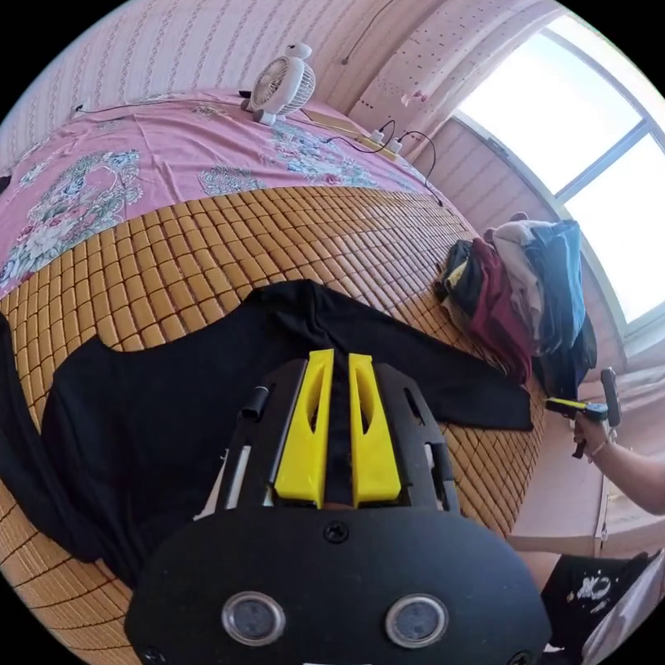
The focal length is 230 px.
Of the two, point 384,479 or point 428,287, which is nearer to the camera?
point 384,479

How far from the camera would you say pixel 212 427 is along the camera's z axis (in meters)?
0.228

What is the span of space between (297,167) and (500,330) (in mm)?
699

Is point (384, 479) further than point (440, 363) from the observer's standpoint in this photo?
No

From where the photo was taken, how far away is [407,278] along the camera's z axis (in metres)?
0.504

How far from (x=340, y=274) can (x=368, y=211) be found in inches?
11.52

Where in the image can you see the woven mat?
(195,255)

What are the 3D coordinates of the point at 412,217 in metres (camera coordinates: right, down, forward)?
(0.258, -0.384, 0.685)

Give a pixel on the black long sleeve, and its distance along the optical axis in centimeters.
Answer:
(162, 417), 20.8 centimeters

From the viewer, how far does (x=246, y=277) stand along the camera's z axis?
336 millimetres

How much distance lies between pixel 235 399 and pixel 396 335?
0.283 m

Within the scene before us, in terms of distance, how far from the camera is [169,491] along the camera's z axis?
0.170 meters

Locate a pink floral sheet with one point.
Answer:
(113, 165)

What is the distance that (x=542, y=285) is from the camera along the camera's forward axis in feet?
1.272

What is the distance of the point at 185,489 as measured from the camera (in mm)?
179

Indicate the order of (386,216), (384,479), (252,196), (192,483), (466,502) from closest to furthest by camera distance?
(384,479)
(192,483)
(466,502)
(252,196)
(386,216)

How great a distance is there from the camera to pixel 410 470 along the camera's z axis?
0.200 feet

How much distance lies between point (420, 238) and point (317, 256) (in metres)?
0.387

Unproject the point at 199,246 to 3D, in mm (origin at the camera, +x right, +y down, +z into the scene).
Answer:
(-215, -142, 327)

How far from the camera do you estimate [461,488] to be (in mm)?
313
